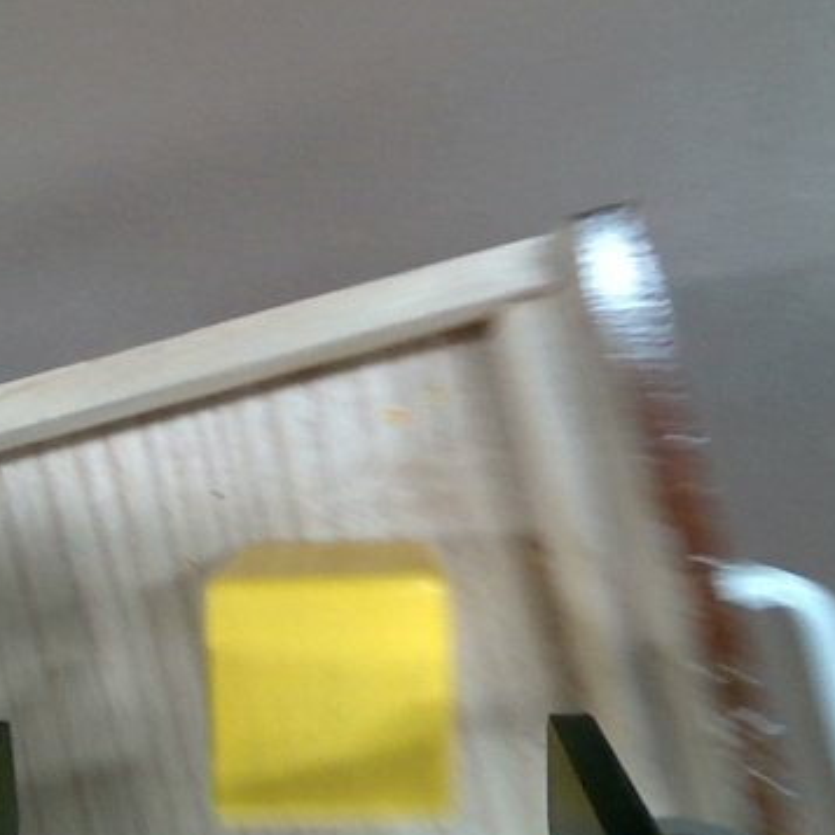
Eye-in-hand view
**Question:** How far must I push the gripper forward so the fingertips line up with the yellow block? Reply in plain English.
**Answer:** Estimated 3.0 centimeters.

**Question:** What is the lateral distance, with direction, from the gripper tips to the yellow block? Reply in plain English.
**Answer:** 0.8 centimeters right or so.

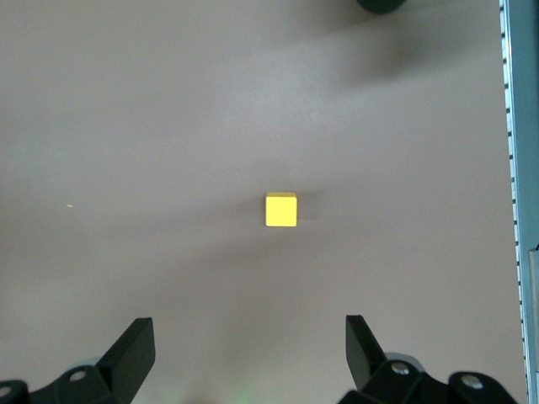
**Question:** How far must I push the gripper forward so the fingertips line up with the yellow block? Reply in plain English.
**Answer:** Estimated 37.4 centimeters.

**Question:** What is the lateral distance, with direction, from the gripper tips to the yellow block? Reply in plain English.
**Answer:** 3.1 centimeters right or so.

